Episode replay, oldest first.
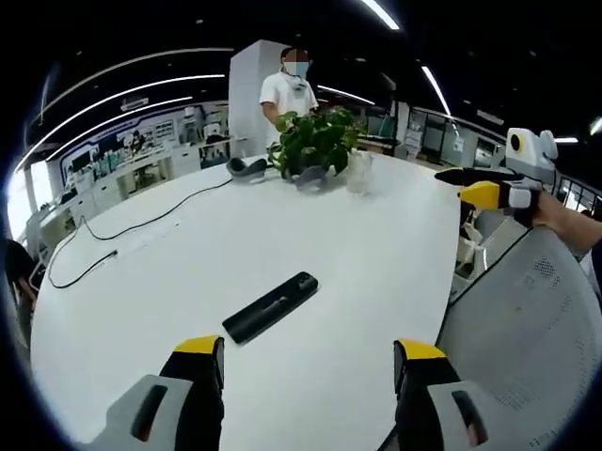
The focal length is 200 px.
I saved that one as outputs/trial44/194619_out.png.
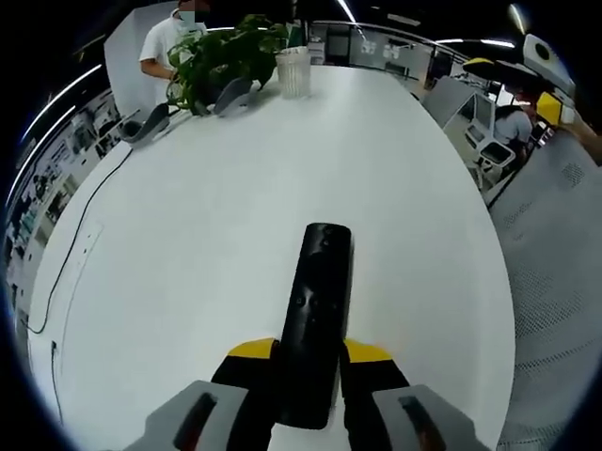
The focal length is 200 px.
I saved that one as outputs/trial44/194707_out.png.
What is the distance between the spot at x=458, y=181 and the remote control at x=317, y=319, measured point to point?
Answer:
About 0.280 m, straight-line.
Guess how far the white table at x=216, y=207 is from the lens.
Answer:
Depth: 0.193 m.
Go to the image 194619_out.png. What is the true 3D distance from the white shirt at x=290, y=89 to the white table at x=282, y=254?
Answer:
1.490 m or so.
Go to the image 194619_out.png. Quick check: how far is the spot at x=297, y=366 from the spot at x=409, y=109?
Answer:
Best guess: 7.218 m.
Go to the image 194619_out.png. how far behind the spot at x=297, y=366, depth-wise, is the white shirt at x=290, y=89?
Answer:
Just about 0.998 m.
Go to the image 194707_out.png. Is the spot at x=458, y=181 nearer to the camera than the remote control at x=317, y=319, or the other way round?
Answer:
Closer: the remote control at x=317, y=319
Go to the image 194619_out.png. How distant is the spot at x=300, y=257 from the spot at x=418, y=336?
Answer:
roughly 0.238 m
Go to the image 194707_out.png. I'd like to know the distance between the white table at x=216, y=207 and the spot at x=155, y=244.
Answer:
roughly 0.083 m
